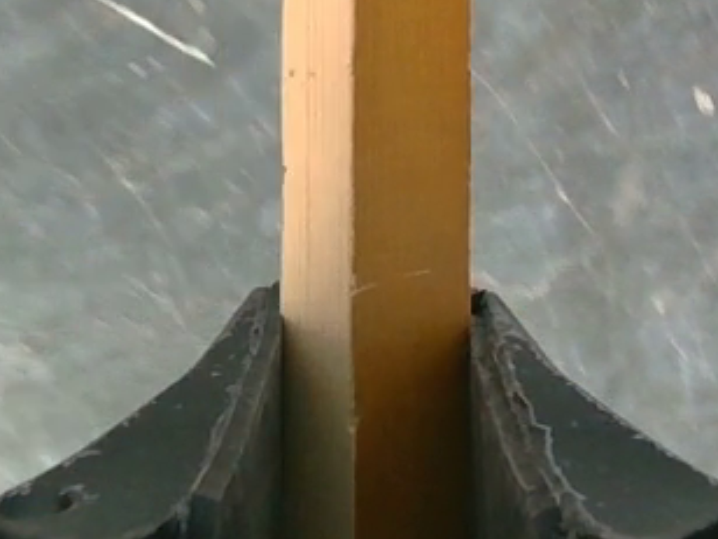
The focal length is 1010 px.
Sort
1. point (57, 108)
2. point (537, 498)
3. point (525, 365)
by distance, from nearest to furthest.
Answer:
point (537, 498) → point (525, 365) → point (57, 108)

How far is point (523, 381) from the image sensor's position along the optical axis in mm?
105

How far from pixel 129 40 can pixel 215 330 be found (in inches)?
4.62

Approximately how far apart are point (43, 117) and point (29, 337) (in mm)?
84

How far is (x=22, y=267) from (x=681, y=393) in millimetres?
265

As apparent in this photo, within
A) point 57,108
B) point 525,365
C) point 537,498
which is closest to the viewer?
point 537,498

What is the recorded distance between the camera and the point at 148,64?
391 mm

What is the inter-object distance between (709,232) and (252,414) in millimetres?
344

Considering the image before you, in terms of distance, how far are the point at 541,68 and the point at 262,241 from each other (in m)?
0.132

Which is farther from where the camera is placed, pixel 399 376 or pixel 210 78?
pixel 210 78

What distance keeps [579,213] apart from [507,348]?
298 millimetres

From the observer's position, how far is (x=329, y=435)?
0.395 ft

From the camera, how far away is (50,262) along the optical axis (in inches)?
15.39

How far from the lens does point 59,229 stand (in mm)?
391

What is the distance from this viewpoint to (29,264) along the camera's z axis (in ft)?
1.281

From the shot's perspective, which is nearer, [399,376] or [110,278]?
[399,376]

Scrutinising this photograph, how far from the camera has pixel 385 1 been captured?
11.9 cm

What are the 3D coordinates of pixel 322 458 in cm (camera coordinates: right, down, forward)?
(-0.4, 2.2, 12.1)

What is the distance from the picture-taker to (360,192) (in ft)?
0.384

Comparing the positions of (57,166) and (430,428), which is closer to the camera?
(430,428)

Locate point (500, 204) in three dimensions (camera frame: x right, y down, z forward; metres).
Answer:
(0.057, -0.026, 0.401)

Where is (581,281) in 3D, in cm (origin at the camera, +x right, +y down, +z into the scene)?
(9.0, 0.4, 40.4)

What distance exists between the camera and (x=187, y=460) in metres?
0.086
